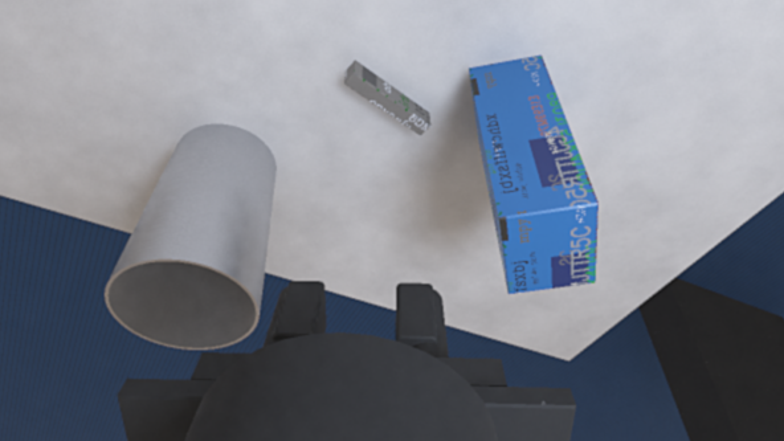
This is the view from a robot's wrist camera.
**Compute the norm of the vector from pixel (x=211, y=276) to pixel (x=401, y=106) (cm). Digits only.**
16.1

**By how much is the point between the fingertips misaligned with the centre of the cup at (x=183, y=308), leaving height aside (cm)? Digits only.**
15.6

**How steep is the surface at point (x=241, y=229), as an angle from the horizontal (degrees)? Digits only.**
87

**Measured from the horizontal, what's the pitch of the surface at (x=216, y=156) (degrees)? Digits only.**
87

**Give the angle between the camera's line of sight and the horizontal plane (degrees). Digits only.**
44

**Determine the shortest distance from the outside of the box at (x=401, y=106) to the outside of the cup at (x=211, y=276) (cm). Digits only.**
7.7

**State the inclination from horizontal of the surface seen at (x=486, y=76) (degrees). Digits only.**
90

